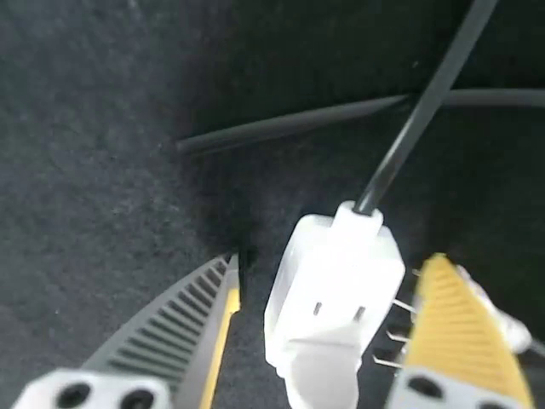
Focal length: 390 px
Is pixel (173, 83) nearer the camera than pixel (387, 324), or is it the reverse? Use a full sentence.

Weighing pixel (173, 83) against pixel (387, 324) for camera distance, the nearer is pixel (173, 83).

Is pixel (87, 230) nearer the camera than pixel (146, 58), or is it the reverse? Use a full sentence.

Weighing pixel (87, 230) against pixel (146, 58) for camera distance, the nearer is pixel (146, 58).

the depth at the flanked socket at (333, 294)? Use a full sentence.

The depth at the flanked socket at (333, 294) is 4.0 in.

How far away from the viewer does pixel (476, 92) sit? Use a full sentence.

Looking through the camera, pixel (476, 92) is about 3.5 in away.

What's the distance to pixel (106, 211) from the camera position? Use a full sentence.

Pixel (106, 211) lies at roughly 4.1 in from the camera.

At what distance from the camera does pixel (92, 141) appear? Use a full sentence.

Relative to the camera, pixel (92, 141) sits at a depth of 3.7 in.

